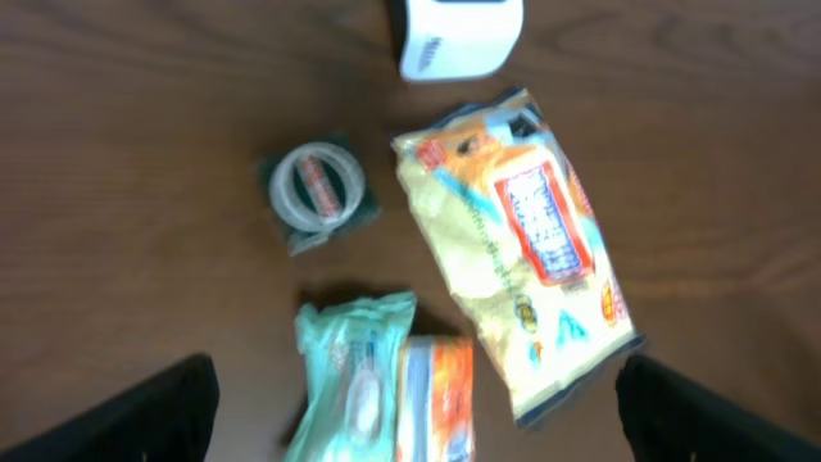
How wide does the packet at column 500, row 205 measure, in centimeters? The packet at column 500, row 205: about 11.3 cm.
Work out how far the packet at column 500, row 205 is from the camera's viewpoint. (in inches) 11.6 in, roughly.
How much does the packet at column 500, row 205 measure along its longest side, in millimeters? I'd put the packet at column 500, row 205 at 198 mm.
